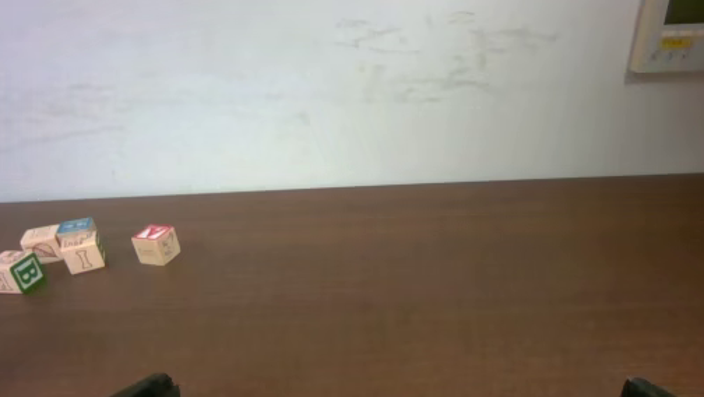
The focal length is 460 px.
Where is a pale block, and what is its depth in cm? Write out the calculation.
Pixel: (38, 241)
Edges: (21, 245), (57, 243)
Span in the image = sqrt((57 - 21)**2 + (245 - 243)**2) = 36 px
Real span ~ 3.5 cm
Depth = focal length * real span / span in the image = 460 * 3.5 / 36 = 44.7 cm
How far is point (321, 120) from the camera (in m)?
0.593
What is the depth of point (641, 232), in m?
0.502
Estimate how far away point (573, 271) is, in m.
0.440
